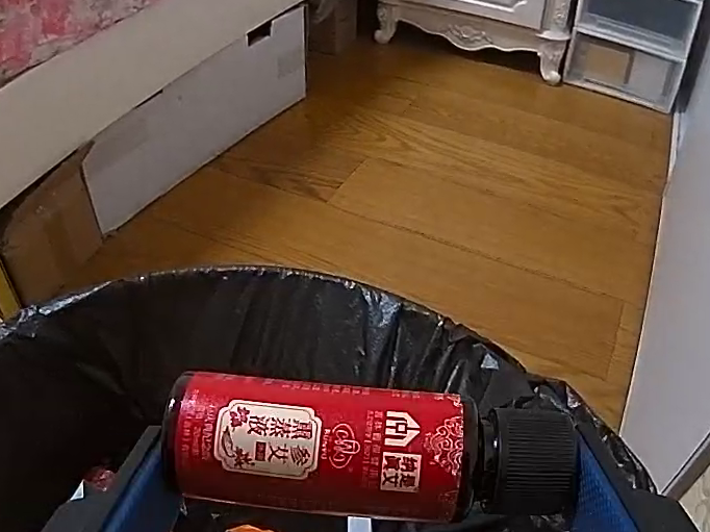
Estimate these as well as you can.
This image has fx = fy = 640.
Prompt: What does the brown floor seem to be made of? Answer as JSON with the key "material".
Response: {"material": "wood"}

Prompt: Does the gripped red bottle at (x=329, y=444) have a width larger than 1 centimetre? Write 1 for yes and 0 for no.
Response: 1

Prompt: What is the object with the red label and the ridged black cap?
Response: It is a bottle.

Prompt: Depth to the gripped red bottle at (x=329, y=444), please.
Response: 10.2 centimetres

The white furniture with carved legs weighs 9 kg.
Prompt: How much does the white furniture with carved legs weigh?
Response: It weighs 9 kg.

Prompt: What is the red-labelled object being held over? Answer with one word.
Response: Bin

